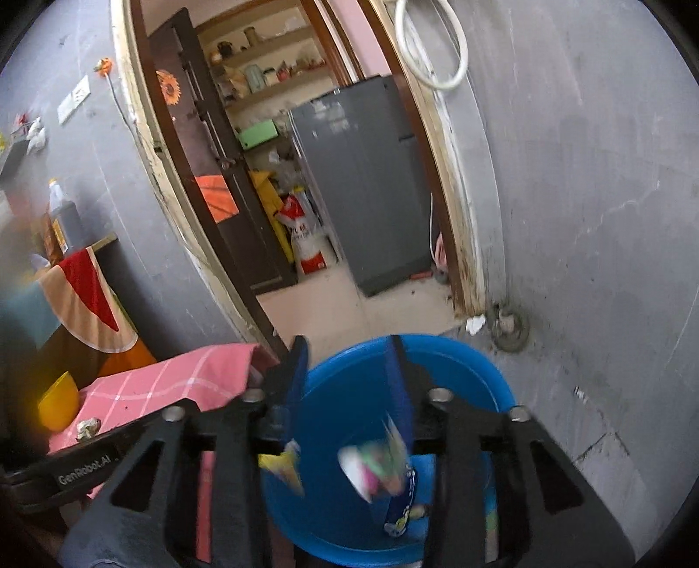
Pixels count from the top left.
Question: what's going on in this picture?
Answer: a black gripper is held over a round blue tub with some wrappers in it, in a grey-walled room with an open doorway to another room.

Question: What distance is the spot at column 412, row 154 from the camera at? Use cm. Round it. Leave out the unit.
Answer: 93

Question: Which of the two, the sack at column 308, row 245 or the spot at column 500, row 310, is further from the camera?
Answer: sack at column 308, row 245

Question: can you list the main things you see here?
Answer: tub, wrappers, fridge, shelves, door, cloths, hose, gripper

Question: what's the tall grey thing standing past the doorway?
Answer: a fridge

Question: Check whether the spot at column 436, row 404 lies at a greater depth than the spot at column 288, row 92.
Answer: No.

